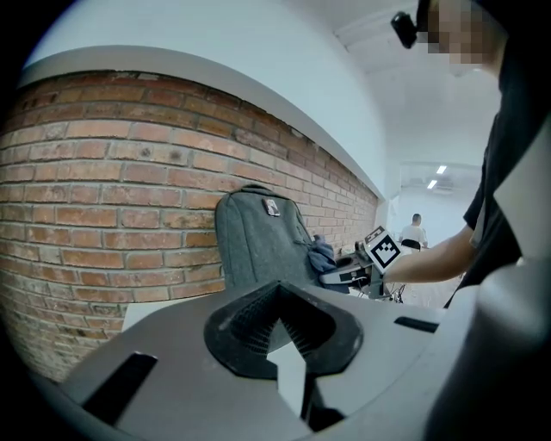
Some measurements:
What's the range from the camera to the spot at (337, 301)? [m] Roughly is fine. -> 0.07 m
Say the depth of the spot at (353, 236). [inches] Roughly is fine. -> 46 in
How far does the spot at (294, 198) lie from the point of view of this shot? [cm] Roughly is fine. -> 58 cm
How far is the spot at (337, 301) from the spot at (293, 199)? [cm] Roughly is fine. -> 53 cm
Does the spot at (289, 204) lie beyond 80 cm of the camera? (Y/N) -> N
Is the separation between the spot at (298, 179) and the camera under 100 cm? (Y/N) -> Y
